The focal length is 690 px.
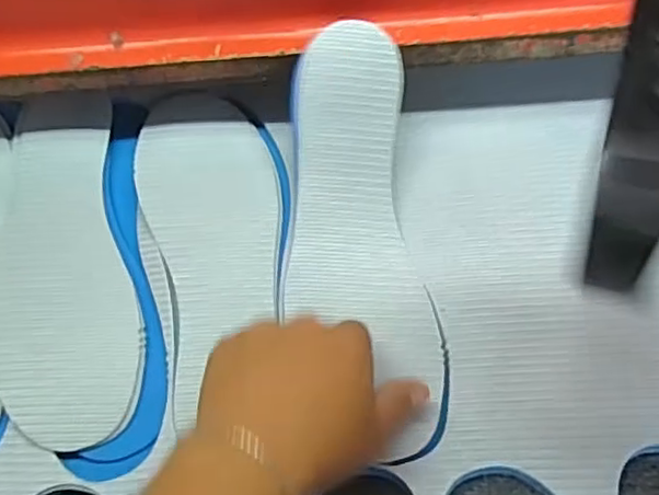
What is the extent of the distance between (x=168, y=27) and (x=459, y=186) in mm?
216

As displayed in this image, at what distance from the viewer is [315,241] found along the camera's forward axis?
0.45 meters

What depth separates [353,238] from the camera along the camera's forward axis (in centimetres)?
45.5

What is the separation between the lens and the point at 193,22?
17.50 inches

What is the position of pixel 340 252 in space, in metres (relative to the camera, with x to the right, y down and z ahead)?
(0.008, 0.003, 0.452)

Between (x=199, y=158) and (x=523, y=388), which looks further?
(x=199, y=158)

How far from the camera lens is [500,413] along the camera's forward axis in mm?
407

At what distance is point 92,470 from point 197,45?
0.27m

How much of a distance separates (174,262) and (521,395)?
23.5 centimetres

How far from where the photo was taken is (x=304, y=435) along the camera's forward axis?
30.8cm

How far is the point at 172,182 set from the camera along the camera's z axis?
1.576 feet

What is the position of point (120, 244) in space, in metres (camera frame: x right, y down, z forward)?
(-0.141, -0.002, 0.467)

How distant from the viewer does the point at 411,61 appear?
0.46 m

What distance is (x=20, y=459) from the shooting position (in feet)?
1.33

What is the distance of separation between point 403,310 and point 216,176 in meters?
0.16

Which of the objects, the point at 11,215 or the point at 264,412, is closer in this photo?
the point at 264,412

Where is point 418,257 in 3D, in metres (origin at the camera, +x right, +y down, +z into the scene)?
(0.058, 0.007, 0.450)

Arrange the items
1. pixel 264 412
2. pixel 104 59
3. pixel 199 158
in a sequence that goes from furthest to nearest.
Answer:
pixel 199 158
pixel 104 59
pixel 264 412

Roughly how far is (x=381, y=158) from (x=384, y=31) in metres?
0.08

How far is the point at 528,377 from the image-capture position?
41.6cm

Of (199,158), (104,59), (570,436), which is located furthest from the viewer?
(199,158)

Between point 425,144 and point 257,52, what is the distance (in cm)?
12.4

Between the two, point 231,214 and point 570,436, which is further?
point 231,214
